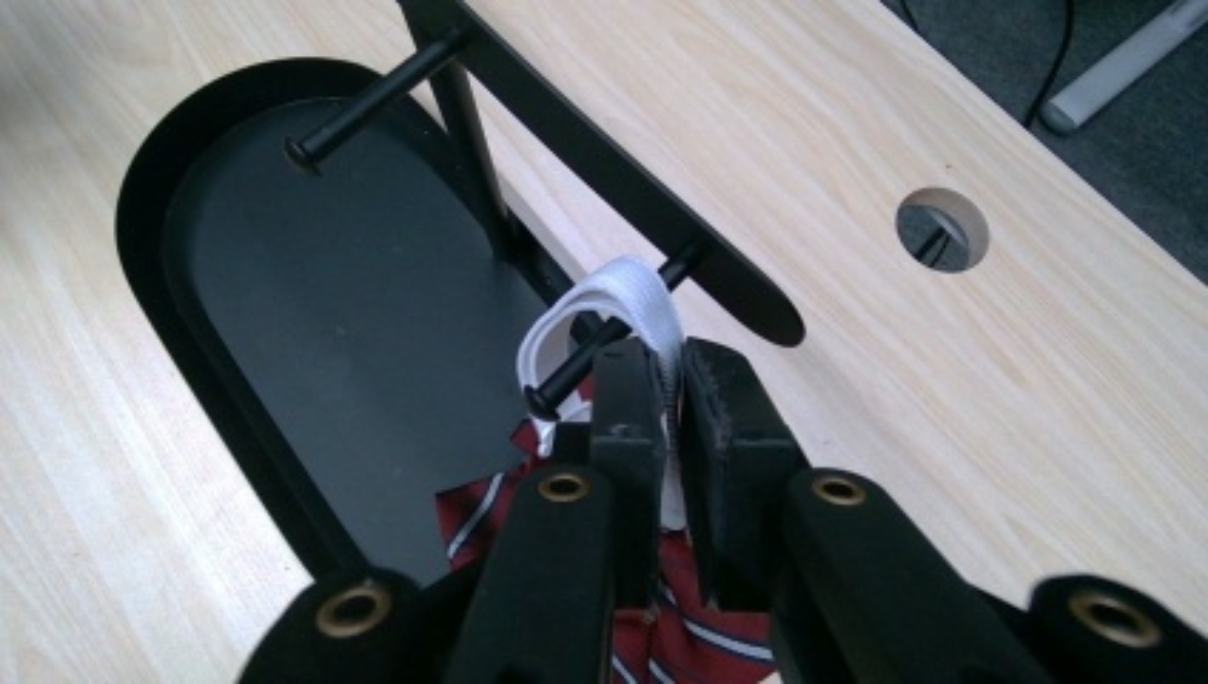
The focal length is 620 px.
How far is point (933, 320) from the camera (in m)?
0.306
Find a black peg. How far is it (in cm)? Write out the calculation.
Position in the image: (309, 149)
Edges: (294, 161), (455, 53)
Span in pixels = sqrt((455 - 294)**2 + (161 - 53)**2) = 194 px
Real span ~ 3.9 cm
Distance = focal length * real span / span in pixels = 620 * 3.9 / 194 = 12.5 cm
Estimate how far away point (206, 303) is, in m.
0.300
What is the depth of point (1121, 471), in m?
0.287
